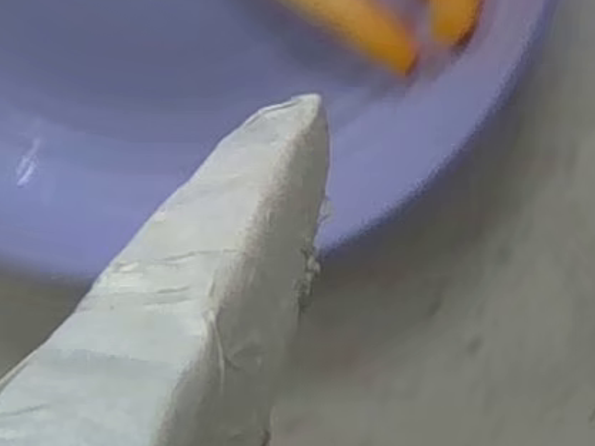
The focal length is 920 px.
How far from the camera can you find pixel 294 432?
25.4 centimetres

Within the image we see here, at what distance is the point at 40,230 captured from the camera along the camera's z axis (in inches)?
8.84

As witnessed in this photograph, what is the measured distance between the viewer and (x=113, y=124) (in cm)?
22.2

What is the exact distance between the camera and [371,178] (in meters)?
0.192

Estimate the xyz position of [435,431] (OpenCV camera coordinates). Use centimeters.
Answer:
(3.6, 5.4, 24.0)

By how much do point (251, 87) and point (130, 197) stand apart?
0.122 feet

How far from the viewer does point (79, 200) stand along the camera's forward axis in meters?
0.224

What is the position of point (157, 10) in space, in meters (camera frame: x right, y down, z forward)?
(-0.028, -0.045, 0.207)

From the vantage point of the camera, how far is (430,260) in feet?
0.716

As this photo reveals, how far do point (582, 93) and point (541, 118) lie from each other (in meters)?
0.011

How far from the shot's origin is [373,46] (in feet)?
0.612

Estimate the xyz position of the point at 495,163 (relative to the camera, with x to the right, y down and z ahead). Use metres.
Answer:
(0.043, -0.013, 0.201)

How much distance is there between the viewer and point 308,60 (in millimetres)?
200

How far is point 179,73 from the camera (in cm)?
21.3

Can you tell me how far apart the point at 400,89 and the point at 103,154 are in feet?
0.236
